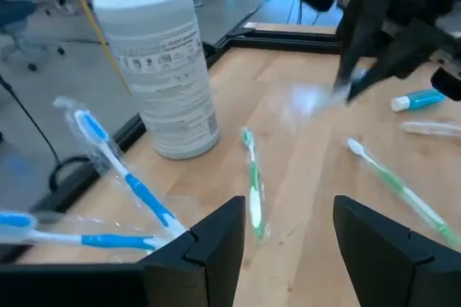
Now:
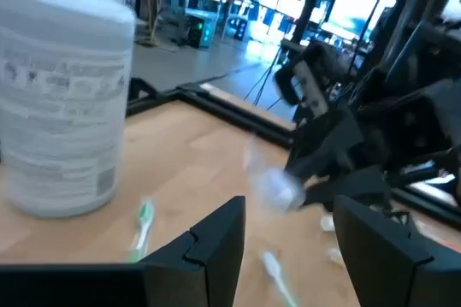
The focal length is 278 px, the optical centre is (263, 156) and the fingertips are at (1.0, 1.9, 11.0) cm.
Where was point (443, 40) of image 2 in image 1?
out of view
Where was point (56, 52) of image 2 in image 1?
[153, 38]
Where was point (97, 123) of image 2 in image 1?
[194, 81]
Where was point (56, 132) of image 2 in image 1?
[173, 96]
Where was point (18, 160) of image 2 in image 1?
[158, 123]
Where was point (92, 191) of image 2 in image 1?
[208, 132]
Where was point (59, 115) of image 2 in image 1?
[172, 83]
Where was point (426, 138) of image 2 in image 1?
out of view
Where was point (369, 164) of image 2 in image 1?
[410, 19]
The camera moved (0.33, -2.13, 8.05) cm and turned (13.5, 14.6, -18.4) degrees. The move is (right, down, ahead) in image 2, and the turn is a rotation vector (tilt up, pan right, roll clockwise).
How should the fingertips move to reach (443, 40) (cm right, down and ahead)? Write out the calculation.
Same point in image 1: out of view, so can't triangulate
Estimated depth ≈ 22.0 cm
Right of the camera ≈ 14.5 cm
Down from the camera ≈ -9.3 cm
Offset = (right, down, depth) − fingertips = (14.5, -9.3, 22.0) − (1.0, 1.9, 11.0) = (13.5, -11.2, 11.0) cm
Is that point where the fingertips would close? no
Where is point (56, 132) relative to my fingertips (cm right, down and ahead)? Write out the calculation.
Same point in image 1: (173, 96)
Lens distortion: too large to triangulate
Estimated depth ≈ 23.8 cm
Right of the camera ≈ -18.0 cm
Down from the camera ≈ -2.1 cm
Offset = (right, down, depth) − fingertips = (-18.0, -2.1, 23.8) − (1.0, 1.9, 11.0) = (-19.0, -4.0, 12.8) cm
Is that point where the fingertips would close? no
